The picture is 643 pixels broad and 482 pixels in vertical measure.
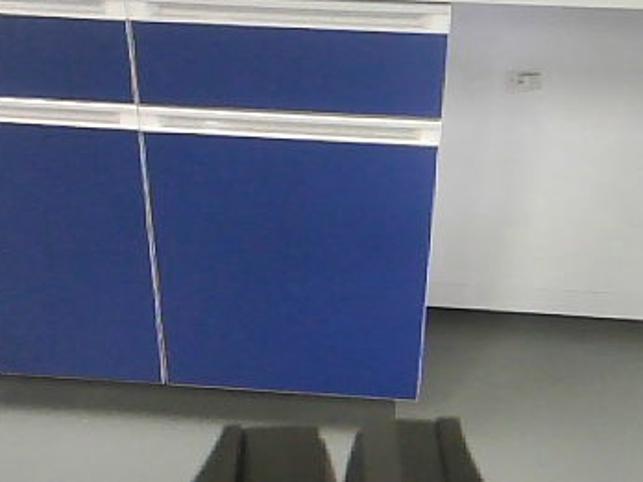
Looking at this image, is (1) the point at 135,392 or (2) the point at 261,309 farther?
(1) the point at 135,392

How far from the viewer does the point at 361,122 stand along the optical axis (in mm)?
1145

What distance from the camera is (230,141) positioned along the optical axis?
3.851 feet

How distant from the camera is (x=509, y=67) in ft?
4.74

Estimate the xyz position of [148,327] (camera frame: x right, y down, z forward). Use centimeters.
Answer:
(-25.2, 12.8, 133.1)

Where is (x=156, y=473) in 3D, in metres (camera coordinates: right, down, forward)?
(-0.240, 0.340, 1.321)

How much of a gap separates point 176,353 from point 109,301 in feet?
0.41

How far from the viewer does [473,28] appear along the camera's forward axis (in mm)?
1421

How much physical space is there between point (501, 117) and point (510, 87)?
52mm

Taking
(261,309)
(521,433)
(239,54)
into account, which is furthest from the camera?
(521,433)

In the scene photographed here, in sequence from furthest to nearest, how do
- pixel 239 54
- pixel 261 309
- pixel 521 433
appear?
pixel 521 433 > pixel 261 309 > pixel 239 54

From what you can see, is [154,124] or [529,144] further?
[529,144]

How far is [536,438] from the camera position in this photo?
1.39 meters

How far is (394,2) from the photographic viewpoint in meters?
1.06

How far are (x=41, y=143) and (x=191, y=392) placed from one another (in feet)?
1.59

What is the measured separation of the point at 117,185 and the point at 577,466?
0.78 metres

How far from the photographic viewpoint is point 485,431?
4.583ft

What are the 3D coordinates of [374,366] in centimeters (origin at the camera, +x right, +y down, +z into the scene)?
(7.8, 18.6, 133.2)

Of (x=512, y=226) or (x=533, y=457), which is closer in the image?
(x=533, y=457)

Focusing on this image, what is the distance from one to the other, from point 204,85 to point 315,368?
454 mm

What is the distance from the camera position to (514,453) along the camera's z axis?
53.40 inches

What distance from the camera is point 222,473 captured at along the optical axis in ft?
0.32

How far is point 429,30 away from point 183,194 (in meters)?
0.39
